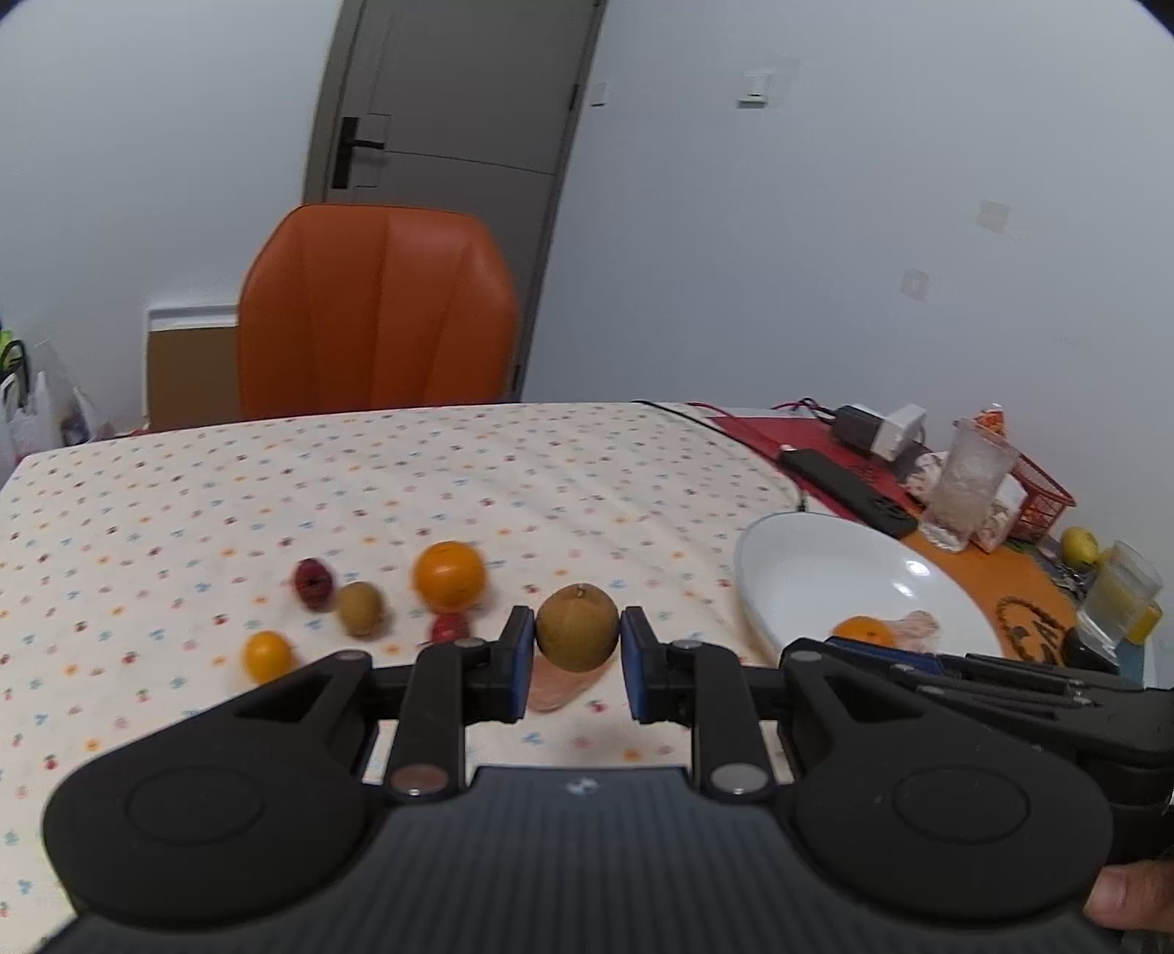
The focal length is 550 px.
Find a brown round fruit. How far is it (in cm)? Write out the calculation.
Pixel: (577, 634)
Endpoints: (577, 583), (577, 671)
Size in pixels = 671 - 583 = 88 px
True size: about 2.4 cm
Depth = focal length * true size / size in pixels = 550 * 2.4 / 88 = 15.0 cm
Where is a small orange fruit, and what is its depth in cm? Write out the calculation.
Pixel: (450, 571)
Endpoints: (413, 577), (486, 577)
Size in pixels = 486 - 413 = 73 px
True size: about 3.8 cm
Depth = focal length * true size / size in pixels = 550 * 3.8 / 73 = 28.6 cm
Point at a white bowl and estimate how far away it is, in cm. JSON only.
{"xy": [805, 571], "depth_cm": 36.5}
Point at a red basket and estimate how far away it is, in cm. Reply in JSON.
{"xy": [1045, 501], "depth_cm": 52.9}
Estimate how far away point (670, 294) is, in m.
1.37
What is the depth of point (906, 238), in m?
0.79
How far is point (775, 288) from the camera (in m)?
1.08
